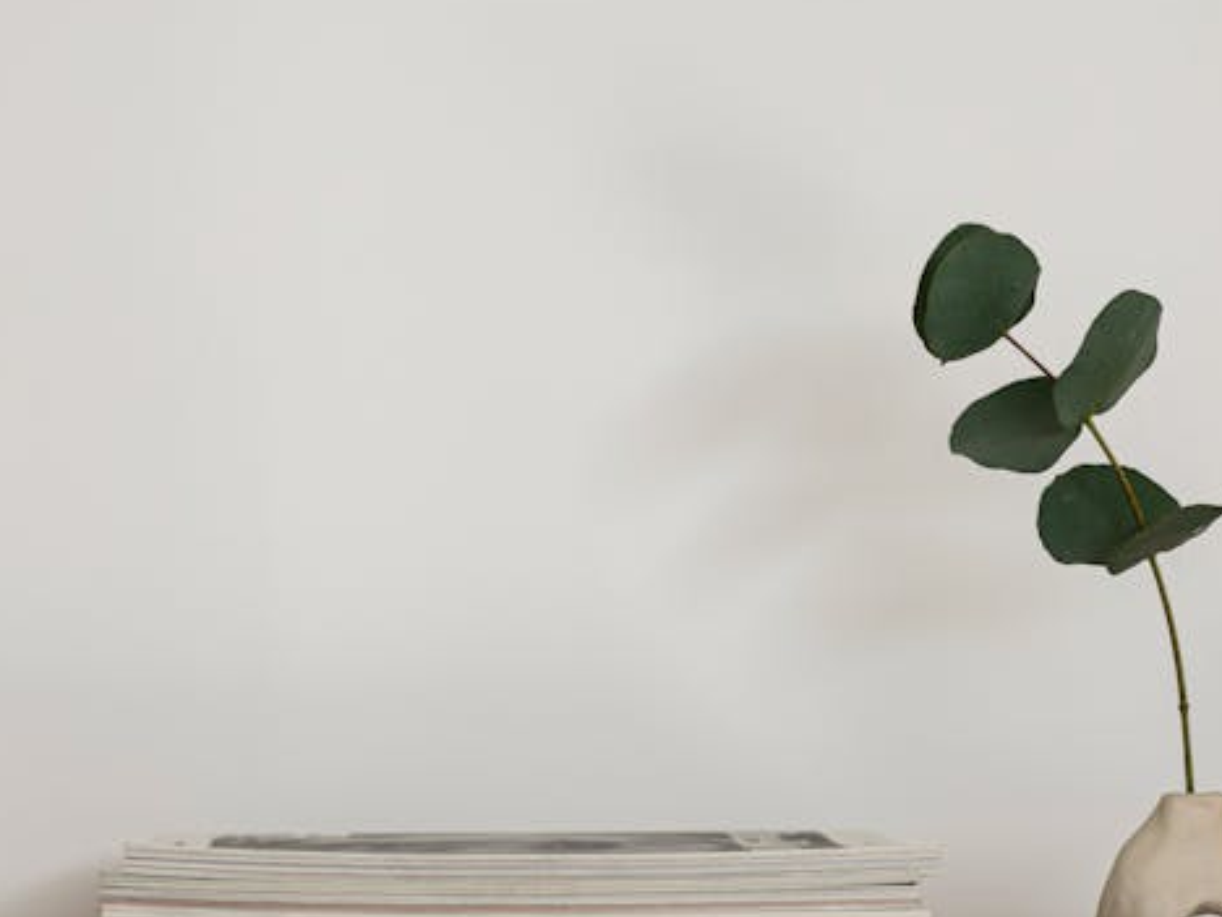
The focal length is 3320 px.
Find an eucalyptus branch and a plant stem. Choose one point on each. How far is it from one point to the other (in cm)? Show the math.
Eucalyptus branch: pixel (1061, 416), depth ≈ 119.9 cm
Plant stem: pixel (1155, 578), depth ≈ 127.9 cm
Difference in the image plane ≈ 7.6 cm
Depth difference = 127.9 - 119.9 = 8.0 cm
Distance = √(difference in the image plane² + depth difference²) = √(7.6² + 8.0²) = 11.0 cm
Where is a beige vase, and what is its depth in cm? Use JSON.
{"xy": [1176, 897], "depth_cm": 119.9}
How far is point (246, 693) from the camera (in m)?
1.355
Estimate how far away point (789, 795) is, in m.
1.347
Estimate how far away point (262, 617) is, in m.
1.358
